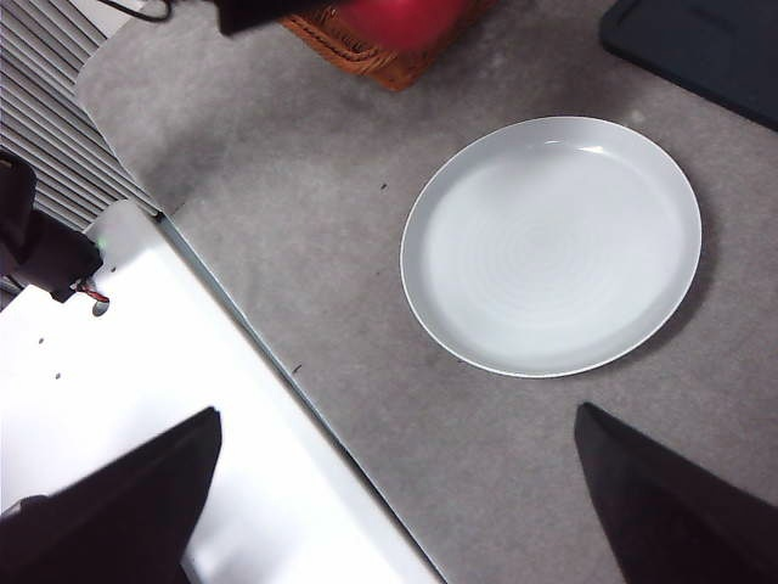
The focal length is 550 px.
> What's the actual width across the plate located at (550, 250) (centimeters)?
My estimate is 18.5 centimeters.
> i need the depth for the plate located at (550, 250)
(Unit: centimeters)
36.1 centimeters or so.
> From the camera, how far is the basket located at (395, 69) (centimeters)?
The depth is 44.3 centimeters.
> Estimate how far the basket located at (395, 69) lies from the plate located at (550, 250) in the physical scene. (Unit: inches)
About 7.9 inches.
